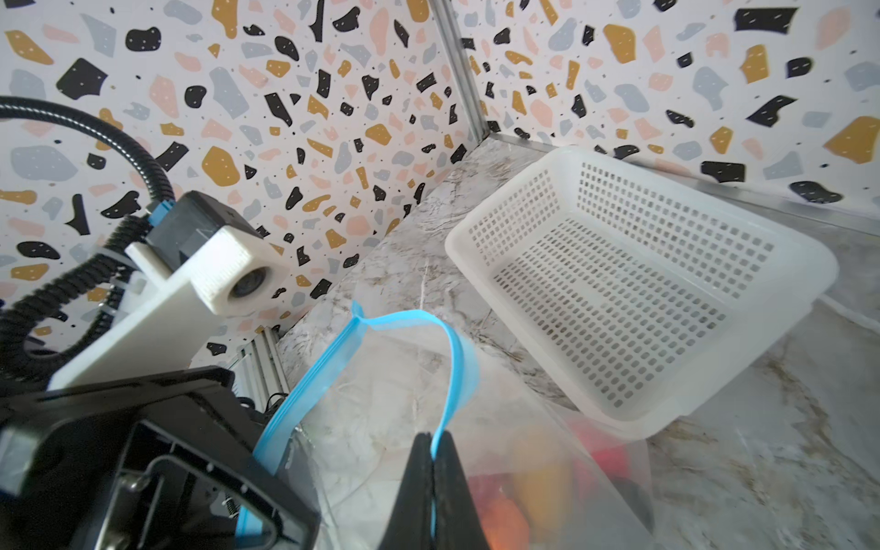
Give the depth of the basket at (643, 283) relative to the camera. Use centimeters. 42.9 centimeters.
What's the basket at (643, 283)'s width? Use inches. 14.6 inches.
